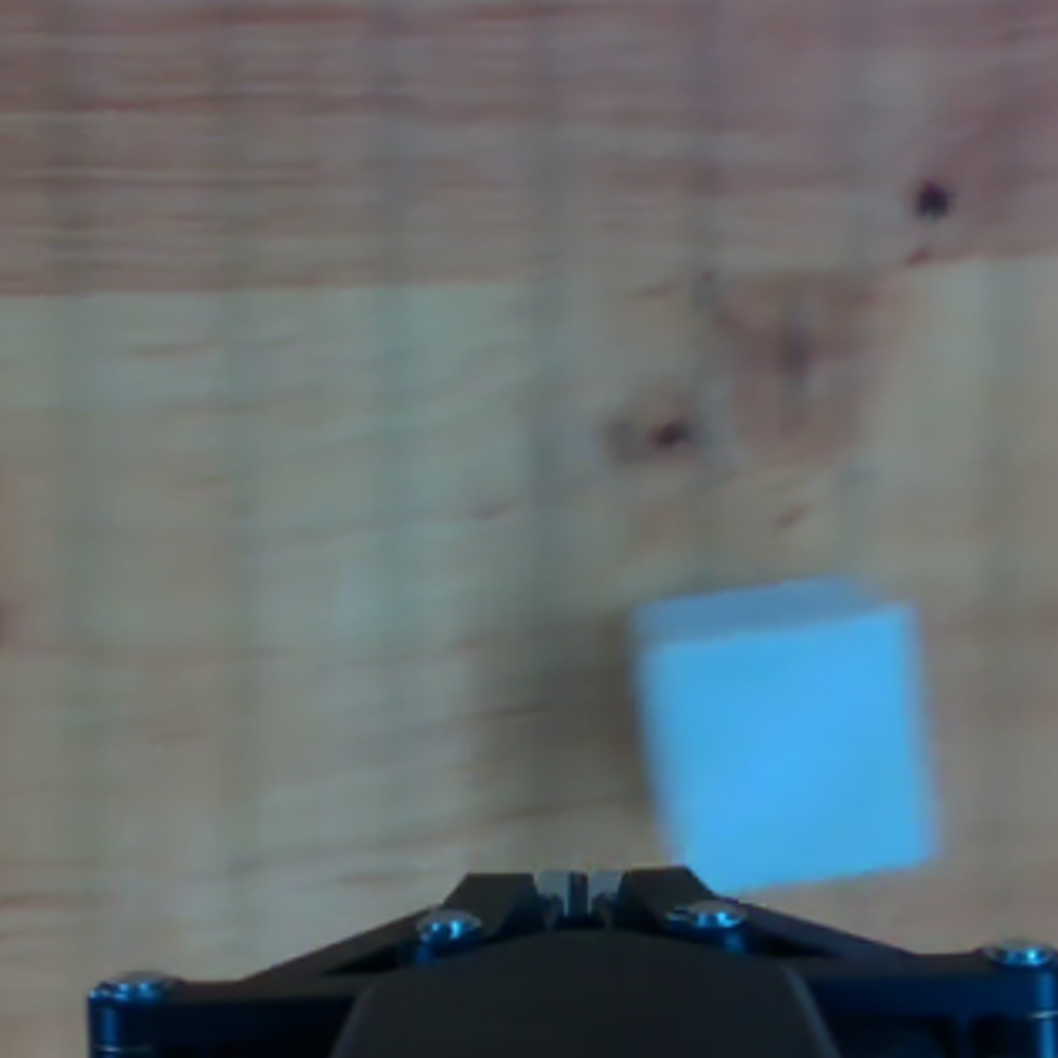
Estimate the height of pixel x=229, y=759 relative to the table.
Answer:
0.0 centimeters
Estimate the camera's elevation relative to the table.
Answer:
39.4 centimeters
